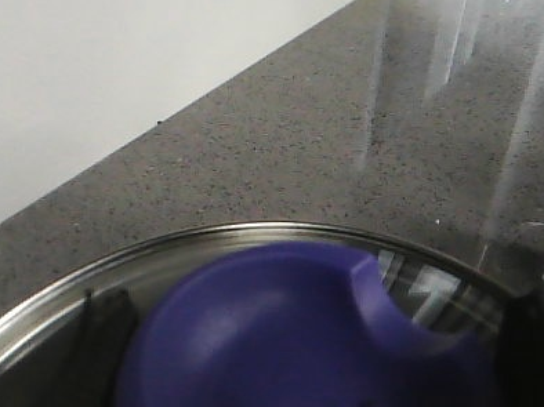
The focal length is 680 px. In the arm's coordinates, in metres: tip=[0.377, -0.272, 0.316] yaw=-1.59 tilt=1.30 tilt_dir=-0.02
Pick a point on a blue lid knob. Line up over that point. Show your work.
Blue lid knob: at (303, 381)
Going straight down, the gripper lands at: (320, 355)
Gap right in the image ~ -0.003 m
Gap up in the image ~ -0.004 m
Image right, in the arm's axes = (cos(yaw), sin(yaw)) = (cos(-1.59), sin(-1.59)) = (-0.019, -1.000)
Image up, in the arm's axes = (-sin(yaw), cos(yaw)) = (1.000, -0.019)
Move = gap right * image right + gap up * image up = -0.003 * (-0.019, -1.000) + (-0.004) * (1.000, -0.019) = (-0.004, 0.003) m
Goal = tip + move = (0.377, -0.272) + (-0.004, 0.003) = (0.373, -0.269) m
Length of the move = sqrt((-0.004)**2 + 0.003**2) = 0.005 m
Lined up to begin with (within 0.02 m)? 0.005 < 0.02, so yes
